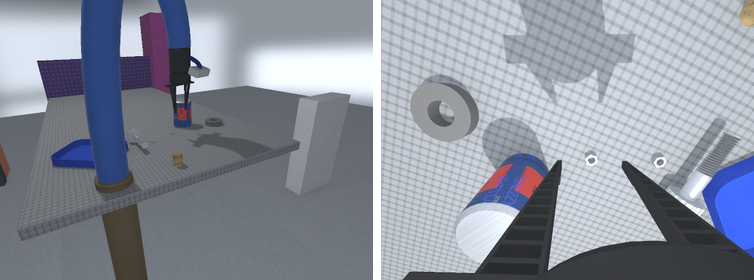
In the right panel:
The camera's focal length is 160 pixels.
[INFO] Image up/down needed from the gripper's centerline for the roll of tape: Up.
[INFO] the bolt alignment move from the gripper axis: 154 millimeters to the right, then 45 millimeters down.
[INFO] the roll of tape left-right relation to gripper: Left.
